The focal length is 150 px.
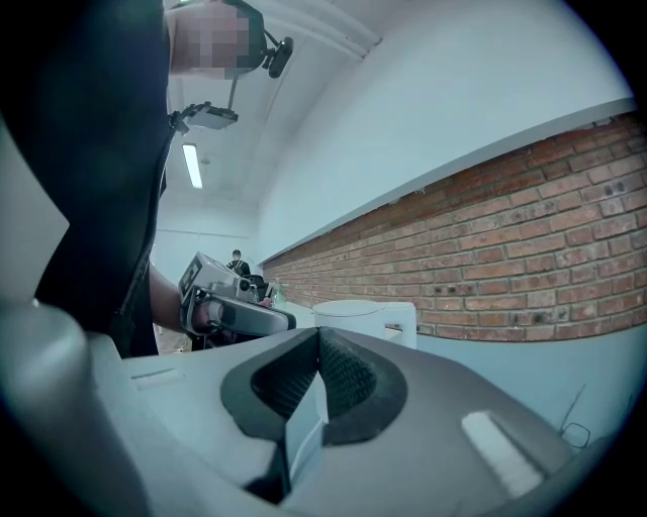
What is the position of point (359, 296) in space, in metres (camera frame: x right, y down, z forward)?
(0.227, 0.266, 0.932)

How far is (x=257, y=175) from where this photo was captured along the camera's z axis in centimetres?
268.5

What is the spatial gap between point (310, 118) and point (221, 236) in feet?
10.180

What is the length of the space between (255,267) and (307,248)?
8.017 feet

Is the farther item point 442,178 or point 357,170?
point 357,170

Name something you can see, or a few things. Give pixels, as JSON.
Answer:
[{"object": "kettle", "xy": [369, 316]}]

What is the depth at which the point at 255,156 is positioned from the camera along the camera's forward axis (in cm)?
219.7

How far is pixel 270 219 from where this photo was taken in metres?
2.559

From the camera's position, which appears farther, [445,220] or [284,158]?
[284,158]

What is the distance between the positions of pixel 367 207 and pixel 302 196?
84.4 centimetres

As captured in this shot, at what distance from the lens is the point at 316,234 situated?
1287 mm

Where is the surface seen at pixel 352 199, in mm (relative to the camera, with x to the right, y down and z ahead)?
(167, -320, 850)

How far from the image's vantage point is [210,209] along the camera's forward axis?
3.120 meters

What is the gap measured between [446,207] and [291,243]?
4.545ft

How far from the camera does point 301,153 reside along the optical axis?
1.560 meters

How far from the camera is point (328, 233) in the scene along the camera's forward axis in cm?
129.0

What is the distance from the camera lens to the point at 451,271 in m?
0.515
